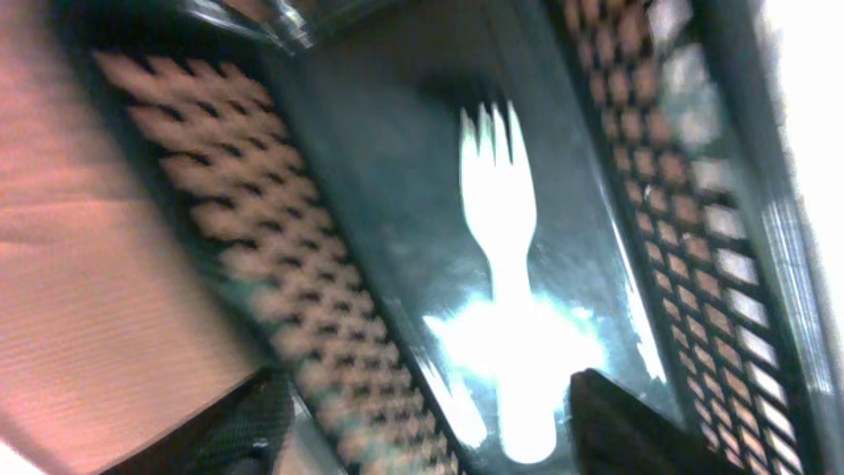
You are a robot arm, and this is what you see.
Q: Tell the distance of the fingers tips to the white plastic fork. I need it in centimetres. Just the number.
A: 10.0
